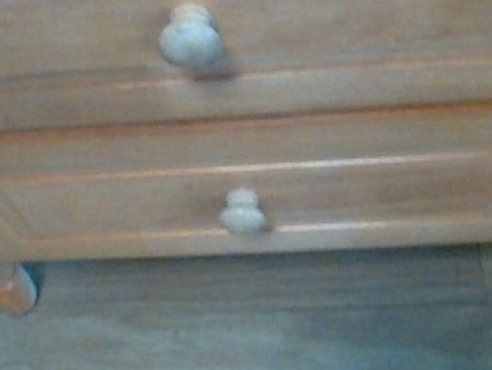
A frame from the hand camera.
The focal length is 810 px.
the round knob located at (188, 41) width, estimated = 2.3 centimeters
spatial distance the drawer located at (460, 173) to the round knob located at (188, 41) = 18.1 centimeters
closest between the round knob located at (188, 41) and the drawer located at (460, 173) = The round knob
